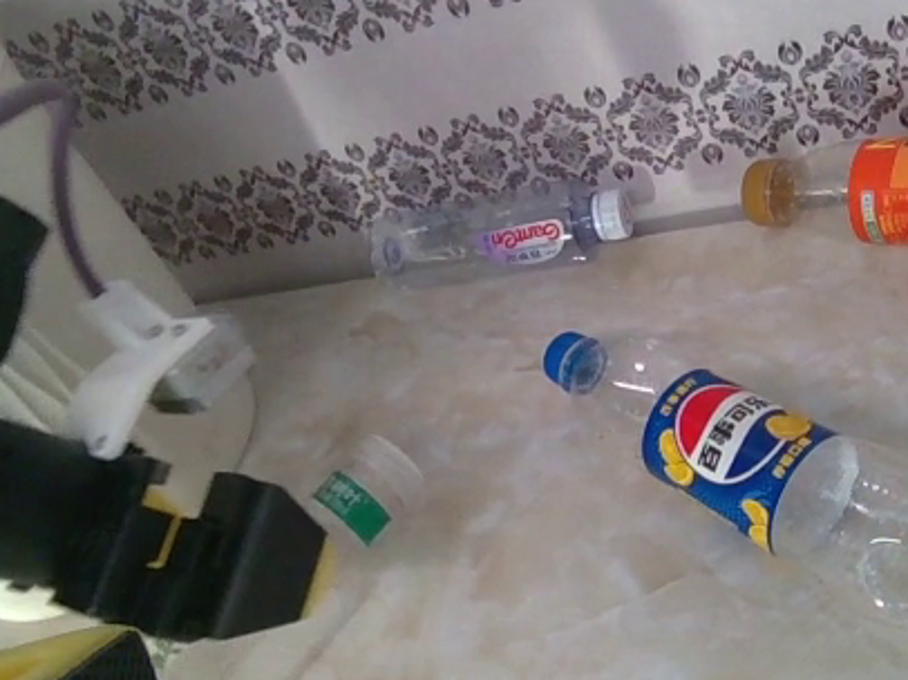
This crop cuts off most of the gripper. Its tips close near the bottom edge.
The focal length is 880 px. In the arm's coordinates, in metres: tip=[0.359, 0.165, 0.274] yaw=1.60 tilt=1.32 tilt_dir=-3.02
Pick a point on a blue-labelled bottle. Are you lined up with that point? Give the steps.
Blue-labelled bottle: pixel (833, 502)
Spot straight below the gripper: below the image
Error right in the image ≈ 0.025 m
Error up in the image ≈ 0.175 m
Image right, in the arm's axes = (cos(yaw), sin(yaw)) = (cos(1.60), sin(1.60)) = (-0.029, 1.000)
Image up, in the arm's axes = (-sin(yaw), cos(yaw)) = (-1.000, -0.029)
Move = error right * image right + error up * image up = 0.025 * (-0.029, 1.000) + 0.175 * (-1.000, -0.029) = (-0.176, 0.020) m
New position = tip + move = (0.359, 0.165) + (-0.176, 0.020) = (0.183, 0.185) m
Length of the move = sqrt((-0.176)^2 + 0.020^2) = 0.177 m
Lined up (within 0.02 m)? 0.177 >= 0.02, so no
